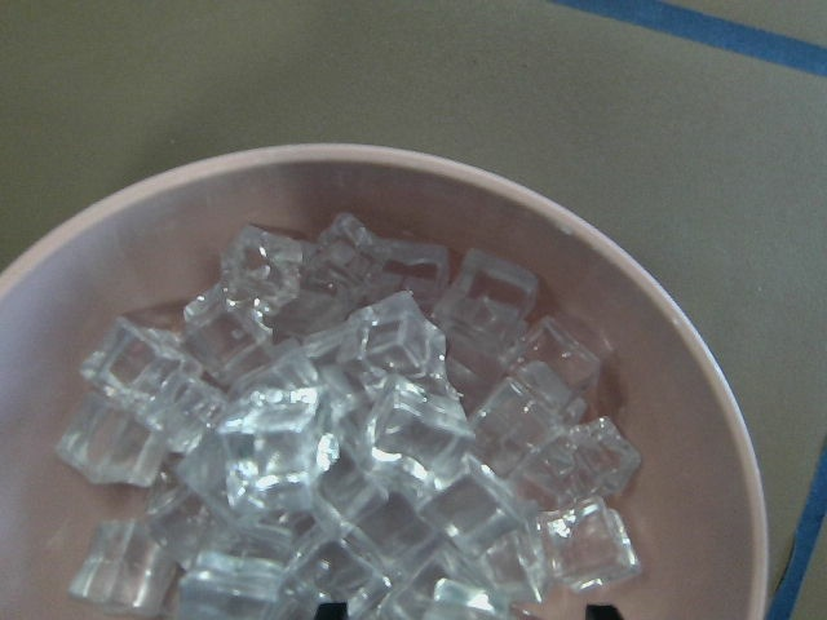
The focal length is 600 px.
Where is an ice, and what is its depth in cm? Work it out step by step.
Pixel: (127, 574)
Edges: (90, 552), (168, 588)
Size in pixels = √((168 - 90)² + (588 - 552)²) = 86 px
True size ≈ 2.7 cm
Depth = focal length · true size / size in pixels = 600 · 2.7 / 86 = 18.8 cm
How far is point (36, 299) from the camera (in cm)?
13.4
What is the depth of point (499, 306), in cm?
17.4
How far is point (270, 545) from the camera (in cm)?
16.3
